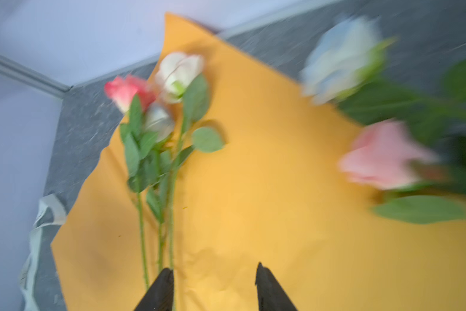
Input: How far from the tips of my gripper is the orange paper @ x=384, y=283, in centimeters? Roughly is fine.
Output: approx. 18 cm
